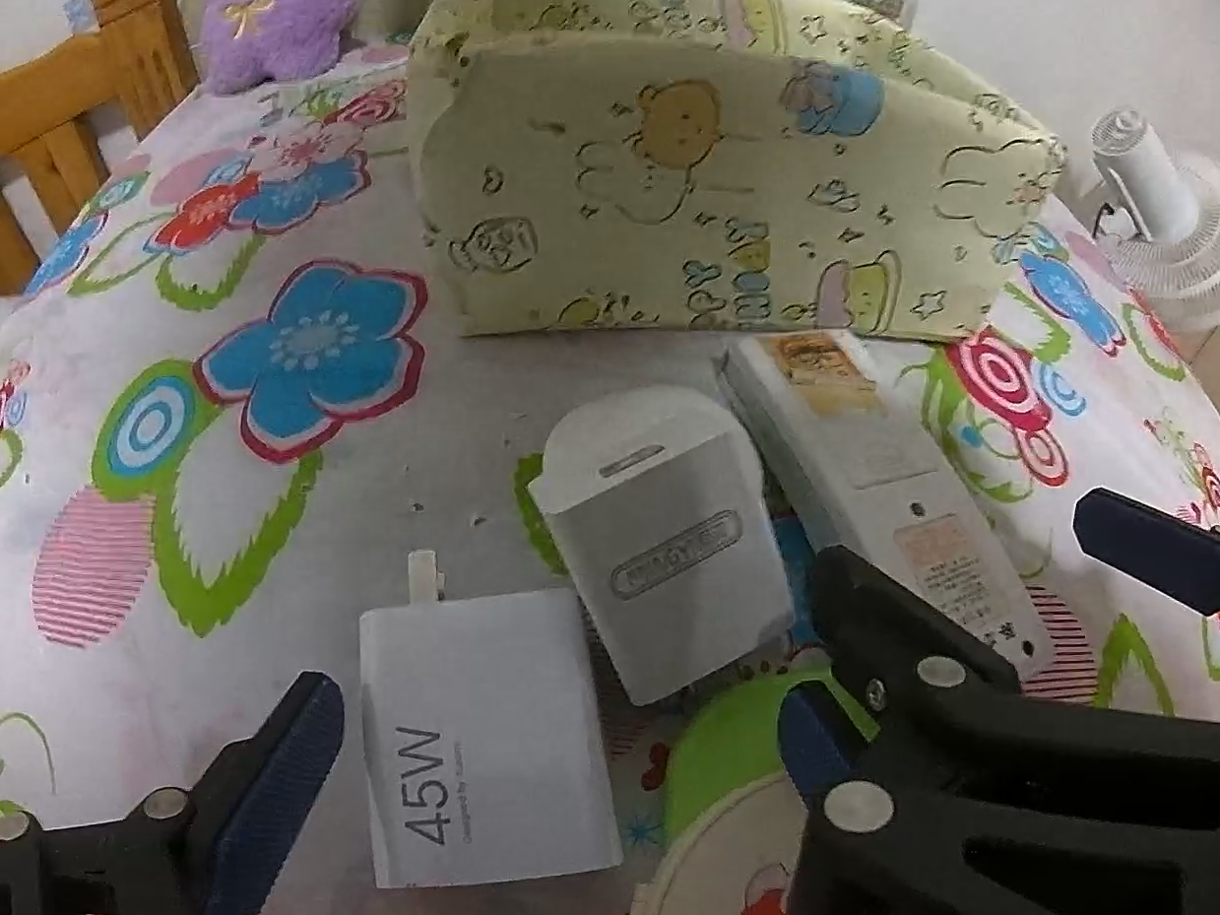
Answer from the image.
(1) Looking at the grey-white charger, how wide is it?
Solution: 4.0 centimetres
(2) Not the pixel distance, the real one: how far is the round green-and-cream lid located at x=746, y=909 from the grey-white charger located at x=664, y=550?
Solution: 7.3 centimetres
